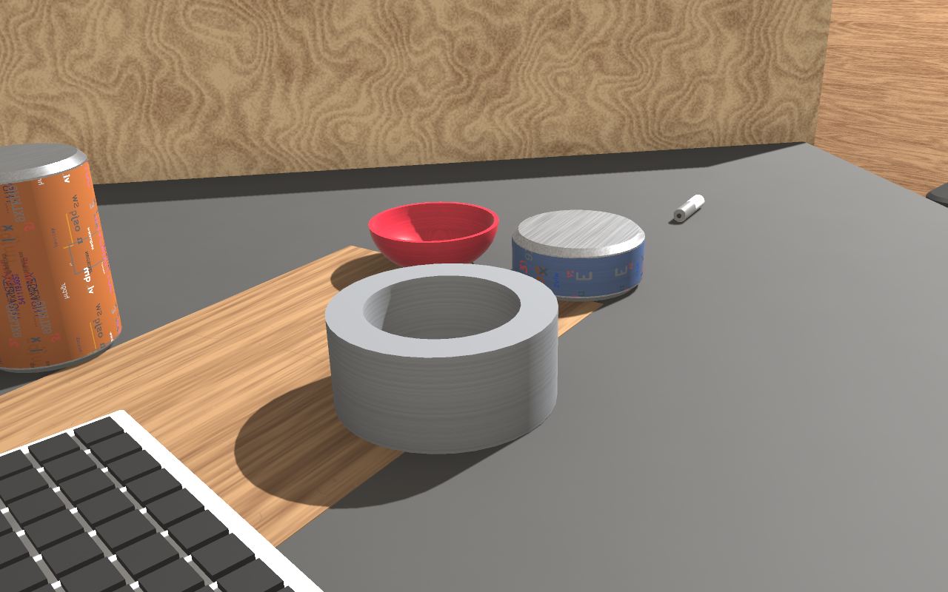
depth check: the bowl at (433,229) vs the can at (580,253), which is farther Answer: bowl
How much more depth does the battery at (688,208) have than the surface at (44,465)? Give it in cm. Leave out the unit. Answer: 32.2
Distance from camera: which is greater, the surface at (538,212) or the surface at (89,274)? Answer: surface at (538,212)
Tell me how far it is between the surface at (882,124) and the battery at (688,208). Give it in cm. Leave out the unit. Answer: 270.2
Depth to the surface at (497,437), please. Give it in cm. Leave out the unit. Answer: 38.9
